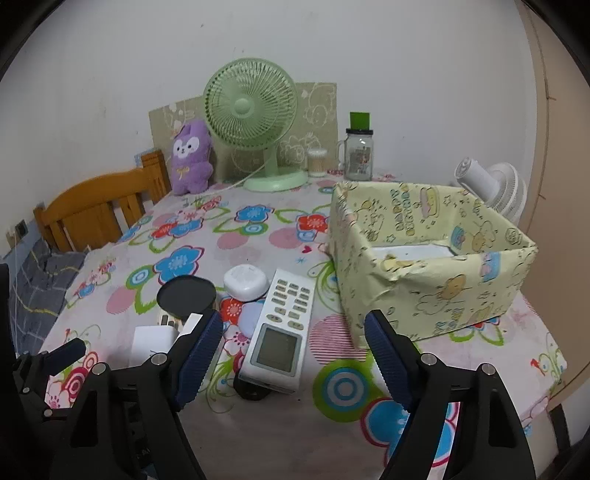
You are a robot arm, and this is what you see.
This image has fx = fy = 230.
Query: What distance is the point at (243, 147) from the camera at? [m]
Result: 0.468
Query: I'd like the distance from the camera to the point at (300, 323). [m]
Result: 0.189
Query: Need to know if the point at (204, 273) is further from the camera than the point at (463, 352).
Result: Yep.
